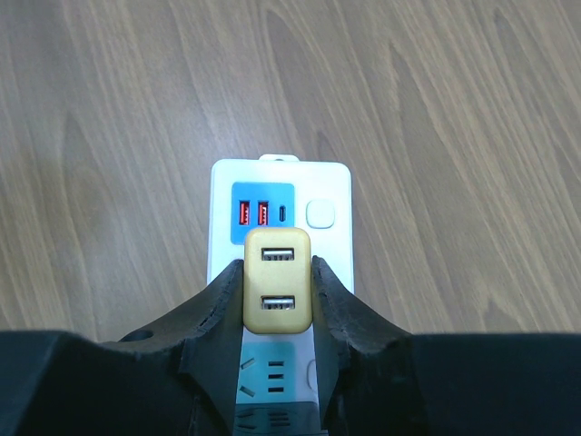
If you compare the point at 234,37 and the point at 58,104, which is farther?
the point at 234,37

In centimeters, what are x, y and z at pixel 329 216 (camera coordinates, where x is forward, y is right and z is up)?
(19.5, 2.0, 0.2)

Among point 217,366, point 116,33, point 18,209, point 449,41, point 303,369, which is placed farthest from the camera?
point 449,41

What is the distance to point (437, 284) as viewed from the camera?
0.23 meters

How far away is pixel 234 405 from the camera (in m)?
0.10

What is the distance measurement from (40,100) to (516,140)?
32.0cm

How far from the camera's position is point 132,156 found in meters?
0.22

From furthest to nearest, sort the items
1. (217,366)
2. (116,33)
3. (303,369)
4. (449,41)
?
(449,41) → (116,33) → (303,369) → (217,366)

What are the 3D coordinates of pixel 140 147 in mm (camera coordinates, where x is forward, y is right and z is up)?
(222, -94, 45)

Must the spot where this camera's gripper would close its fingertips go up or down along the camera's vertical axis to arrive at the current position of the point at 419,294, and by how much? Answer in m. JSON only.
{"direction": "down", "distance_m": 0.028}

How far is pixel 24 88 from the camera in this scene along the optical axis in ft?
0.72

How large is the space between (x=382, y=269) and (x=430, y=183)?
68 mm

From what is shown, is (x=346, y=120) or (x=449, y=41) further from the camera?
(x=449, y=41)

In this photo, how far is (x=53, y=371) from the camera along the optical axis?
0.03 m

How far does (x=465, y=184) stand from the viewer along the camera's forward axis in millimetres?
245

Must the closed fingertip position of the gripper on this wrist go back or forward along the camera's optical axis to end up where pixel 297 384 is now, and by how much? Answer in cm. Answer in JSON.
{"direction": "forward", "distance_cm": 3.1}

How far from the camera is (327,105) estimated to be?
0.24m

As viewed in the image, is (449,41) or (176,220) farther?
(449,41)

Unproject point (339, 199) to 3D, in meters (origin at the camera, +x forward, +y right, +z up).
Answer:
(0.198, 0.026, 0.012)

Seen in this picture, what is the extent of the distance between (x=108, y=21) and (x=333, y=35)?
15.1 centimetres

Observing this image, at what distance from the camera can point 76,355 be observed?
0.04 metres

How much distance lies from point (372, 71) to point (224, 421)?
0.23 meters

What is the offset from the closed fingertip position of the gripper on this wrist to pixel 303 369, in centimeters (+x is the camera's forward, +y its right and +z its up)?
(3.3, 1.1, -5.7)

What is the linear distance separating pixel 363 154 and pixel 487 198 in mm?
91

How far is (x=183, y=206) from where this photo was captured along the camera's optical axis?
0.22 metres

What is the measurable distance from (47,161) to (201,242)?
0.10 meters

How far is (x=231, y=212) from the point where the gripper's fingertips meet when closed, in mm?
55
